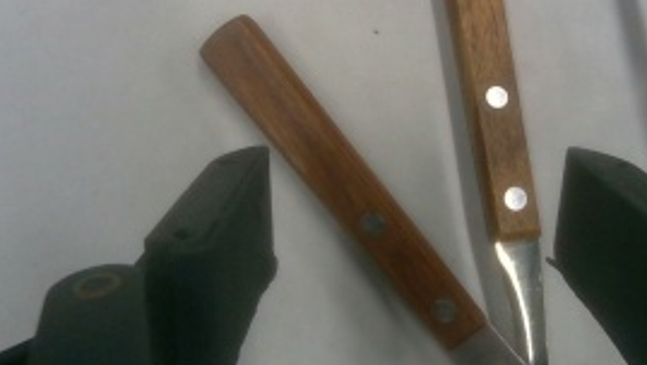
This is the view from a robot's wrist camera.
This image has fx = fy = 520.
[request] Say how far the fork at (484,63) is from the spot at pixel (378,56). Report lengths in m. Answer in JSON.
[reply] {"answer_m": 0.029}
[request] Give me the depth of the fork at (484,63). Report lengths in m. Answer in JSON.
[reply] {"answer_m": 0.135}
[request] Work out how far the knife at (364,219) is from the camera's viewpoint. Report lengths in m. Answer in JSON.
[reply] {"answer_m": 0.129}
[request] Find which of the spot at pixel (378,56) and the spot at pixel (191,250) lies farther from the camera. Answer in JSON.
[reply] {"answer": "spot at pixel (378,56)"}
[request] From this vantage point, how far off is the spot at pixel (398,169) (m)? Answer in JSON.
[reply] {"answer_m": 0.142}
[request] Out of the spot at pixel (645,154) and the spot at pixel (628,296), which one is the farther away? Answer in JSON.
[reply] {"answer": "spot at pixel (645,154)"}
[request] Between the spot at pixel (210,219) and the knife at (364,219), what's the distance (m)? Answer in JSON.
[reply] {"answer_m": 0.059}
